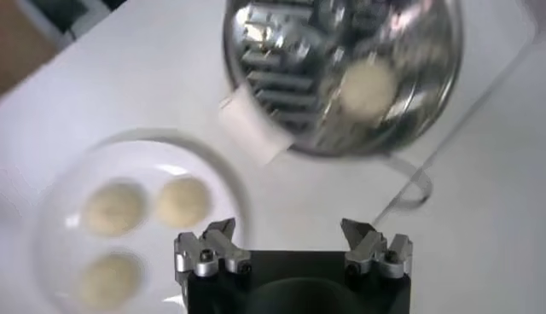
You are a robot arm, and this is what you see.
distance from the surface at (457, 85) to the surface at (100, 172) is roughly seven hundred three millimetres
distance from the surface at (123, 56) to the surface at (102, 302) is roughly three hundred ninety-seven millimetres
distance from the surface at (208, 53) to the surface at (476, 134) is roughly five hundred seventy millimetres
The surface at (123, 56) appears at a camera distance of four hundred fifty-five millimetres.
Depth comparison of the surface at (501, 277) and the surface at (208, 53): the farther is the surface at (501, 277).
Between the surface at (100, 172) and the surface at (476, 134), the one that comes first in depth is the surface at (100, 172).
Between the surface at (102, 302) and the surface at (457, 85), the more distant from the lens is the surface at (457, 85).
